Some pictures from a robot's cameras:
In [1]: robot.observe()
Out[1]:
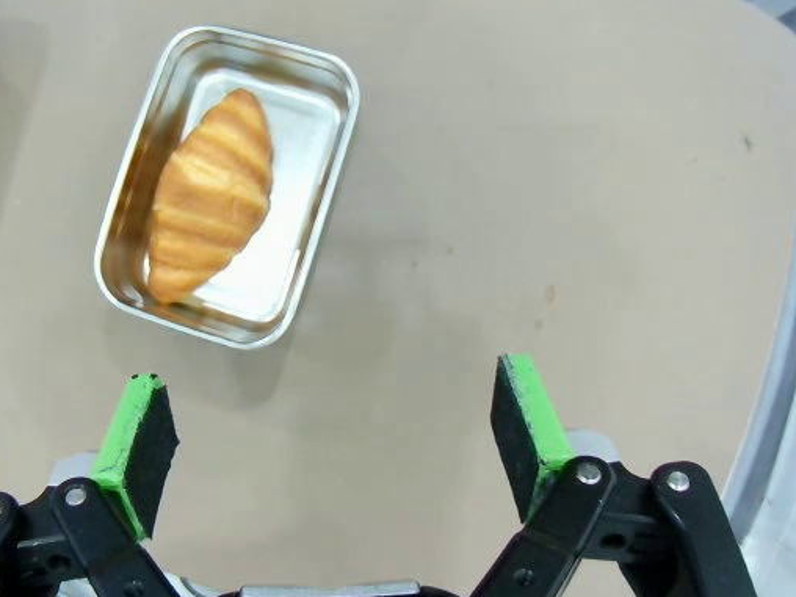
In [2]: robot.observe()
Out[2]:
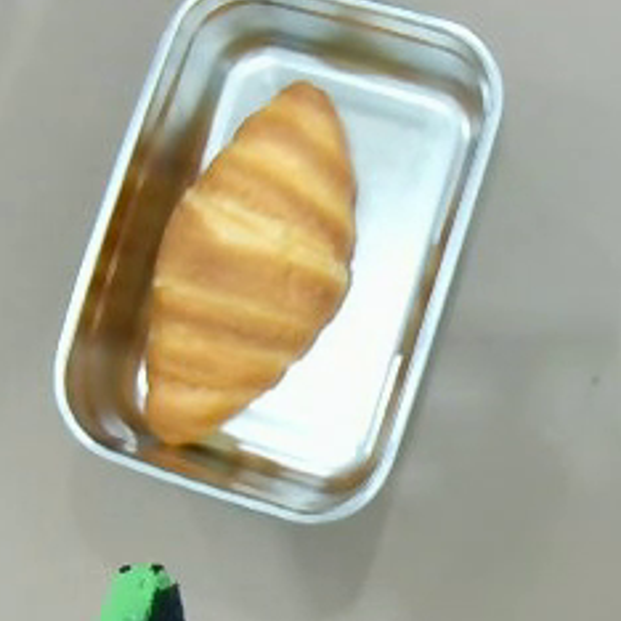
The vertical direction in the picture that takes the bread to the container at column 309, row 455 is down.
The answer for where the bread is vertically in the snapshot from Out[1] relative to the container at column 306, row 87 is down.
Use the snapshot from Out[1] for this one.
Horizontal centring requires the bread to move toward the right.
